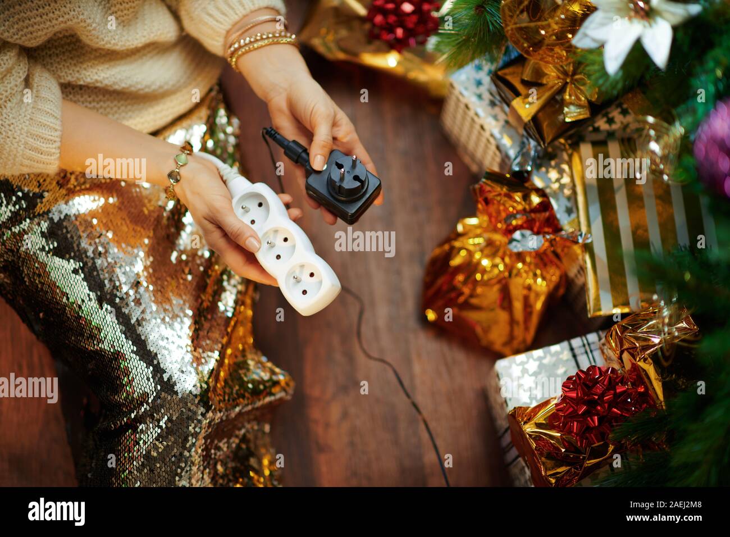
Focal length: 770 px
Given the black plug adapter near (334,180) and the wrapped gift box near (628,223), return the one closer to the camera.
black plug adapter
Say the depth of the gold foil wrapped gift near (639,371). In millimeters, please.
816
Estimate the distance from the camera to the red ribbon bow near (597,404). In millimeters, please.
822
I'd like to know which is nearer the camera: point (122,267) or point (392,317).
point (122,267)
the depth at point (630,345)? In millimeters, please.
826
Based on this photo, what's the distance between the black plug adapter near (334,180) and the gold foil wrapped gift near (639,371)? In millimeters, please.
382
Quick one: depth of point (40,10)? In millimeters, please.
775
